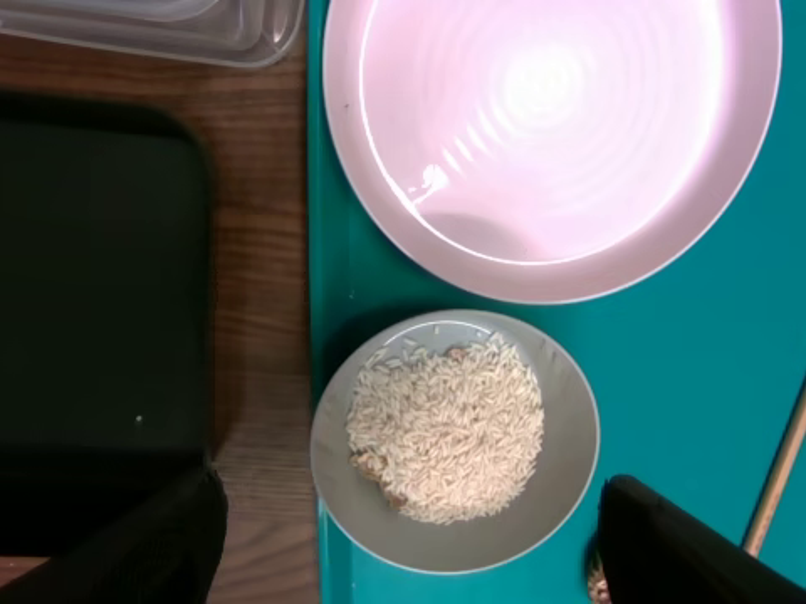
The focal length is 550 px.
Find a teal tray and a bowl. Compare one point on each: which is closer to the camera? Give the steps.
Teal tray: at (690, 346), depth ~ 27.4 cm
Bowl: at (549, 124), depth ~ 23.8 cm
Depths: 23.8 < 27.4
Answer: bowl
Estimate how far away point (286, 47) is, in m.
0.22
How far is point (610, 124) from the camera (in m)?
0.24
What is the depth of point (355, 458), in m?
0.26
